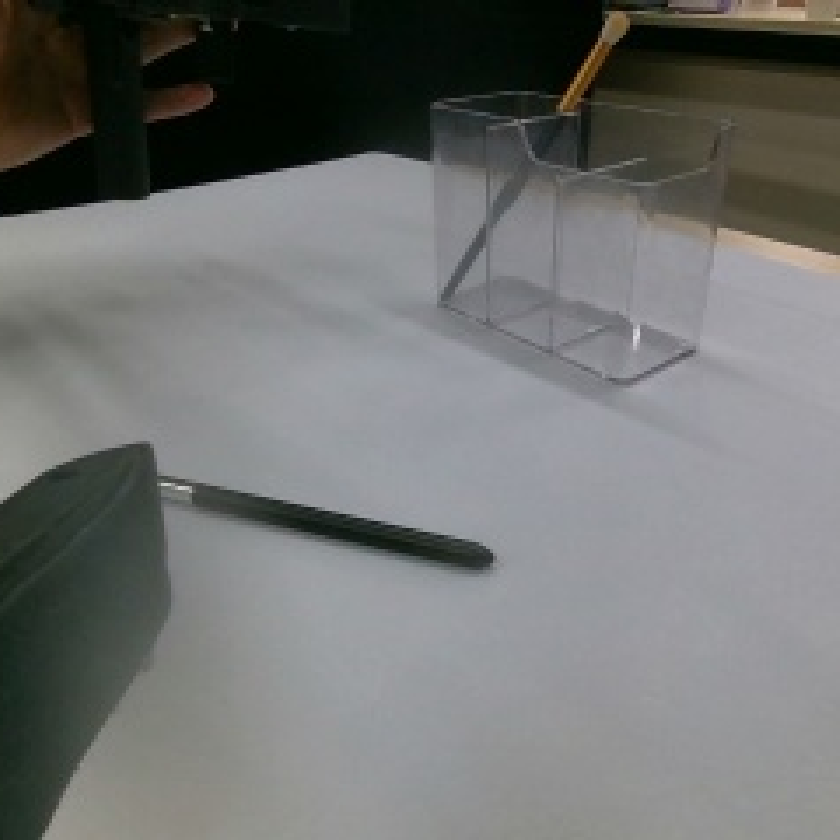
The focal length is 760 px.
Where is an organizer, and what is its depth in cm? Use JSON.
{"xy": [582, 190], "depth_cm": 30.2}
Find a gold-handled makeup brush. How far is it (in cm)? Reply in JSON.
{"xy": [596, 54], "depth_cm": 34.9}
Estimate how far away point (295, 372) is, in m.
0.340
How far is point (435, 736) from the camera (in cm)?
17.9
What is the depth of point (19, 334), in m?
0.377
